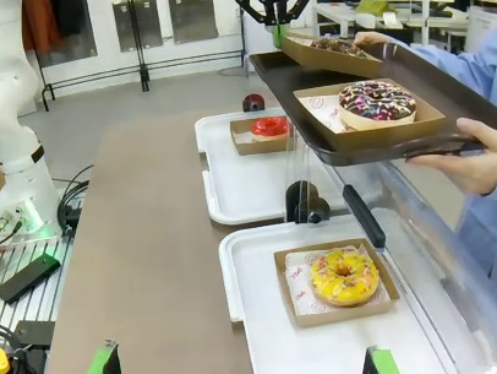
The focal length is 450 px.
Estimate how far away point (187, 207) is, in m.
0.818
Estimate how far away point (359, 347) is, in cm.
51.9
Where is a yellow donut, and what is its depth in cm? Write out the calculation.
Position in the image: (345, 277)
Endpoints: (311, 277), (378, 277)
Span in pixels = 378 - 311 = 67 px
Real span ≈ 9.2 cm
Depth = focal length * real span / span in pixels = 450 * 9.2 / 67 = 61.8 cm
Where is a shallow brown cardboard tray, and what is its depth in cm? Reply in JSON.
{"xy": [241, 126], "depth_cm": 102.9}
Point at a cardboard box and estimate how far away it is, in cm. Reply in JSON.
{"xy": [364, 310], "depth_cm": 54.8}
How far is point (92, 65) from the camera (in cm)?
383.3
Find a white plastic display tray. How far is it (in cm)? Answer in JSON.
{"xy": [244, 185], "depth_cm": 83.9}
